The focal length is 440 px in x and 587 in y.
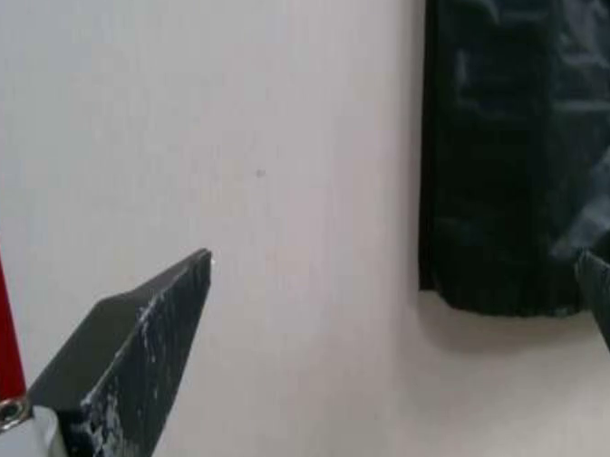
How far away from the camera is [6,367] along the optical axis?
0.666 m

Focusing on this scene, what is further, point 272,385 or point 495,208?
point 272,385

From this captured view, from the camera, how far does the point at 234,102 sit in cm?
41.6

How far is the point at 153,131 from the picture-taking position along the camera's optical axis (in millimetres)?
434

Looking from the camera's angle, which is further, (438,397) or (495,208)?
(438,397)

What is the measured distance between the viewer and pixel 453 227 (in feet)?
1.189

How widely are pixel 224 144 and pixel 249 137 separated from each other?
2.5 centimetres

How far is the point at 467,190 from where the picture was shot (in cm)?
35.3

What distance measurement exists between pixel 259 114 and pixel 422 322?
0.723 ft

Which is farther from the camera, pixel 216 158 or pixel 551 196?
pixel 216 158

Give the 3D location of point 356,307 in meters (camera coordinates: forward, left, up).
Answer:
(0.442, -0.053, -0.060)

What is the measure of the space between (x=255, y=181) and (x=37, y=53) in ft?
0.714

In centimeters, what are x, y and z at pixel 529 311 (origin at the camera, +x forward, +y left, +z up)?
(35.1, -19.0, -5.3)

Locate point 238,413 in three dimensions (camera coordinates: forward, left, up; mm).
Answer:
(490, 71, -153)

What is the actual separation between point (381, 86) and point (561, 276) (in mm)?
195

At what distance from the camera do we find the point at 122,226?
46.0 centimetres

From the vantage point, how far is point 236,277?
45.3 centimetres

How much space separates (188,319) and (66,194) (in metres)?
0.405

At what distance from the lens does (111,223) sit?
461 mm

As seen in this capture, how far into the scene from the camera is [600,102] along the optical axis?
0.328 metres

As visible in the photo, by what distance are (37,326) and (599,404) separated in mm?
608
